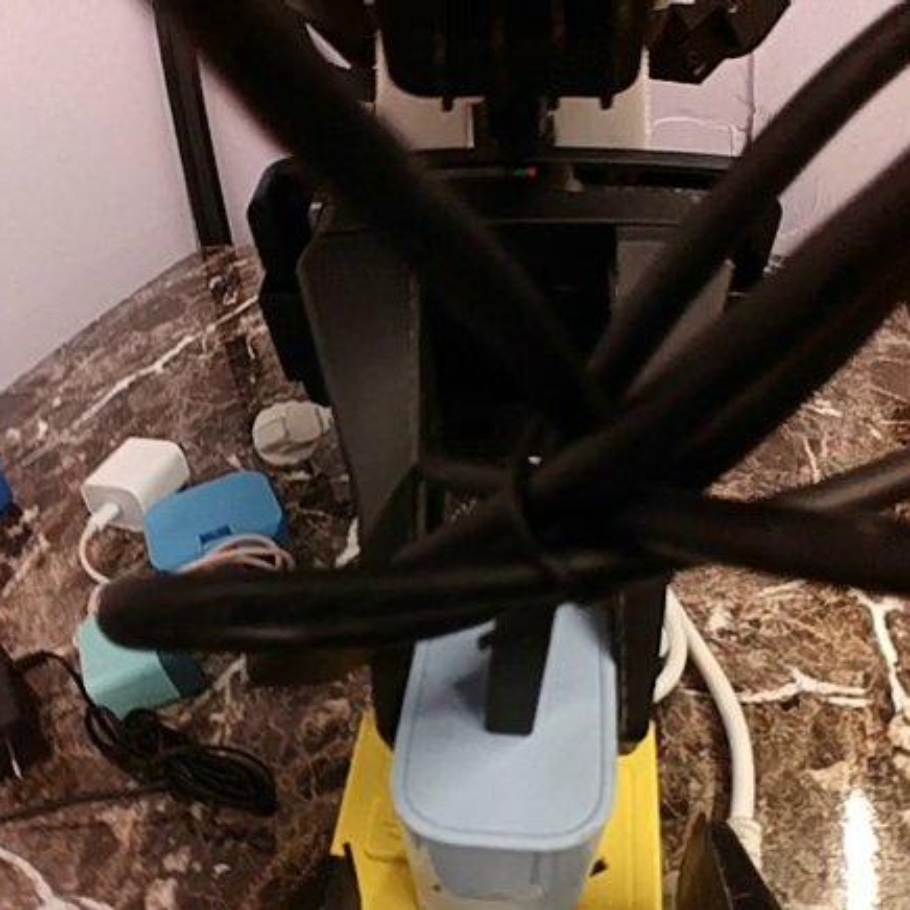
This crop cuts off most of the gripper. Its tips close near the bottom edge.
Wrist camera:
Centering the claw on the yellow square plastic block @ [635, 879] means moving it 2.6 centimeters right and 1.3 centimeters down.
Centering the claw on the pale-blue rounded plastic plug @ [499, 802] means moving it 0.2 centimeters right and 2.2 centimeters up.
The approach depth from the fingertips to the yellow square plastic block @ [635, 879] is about 0.9 centimeters.
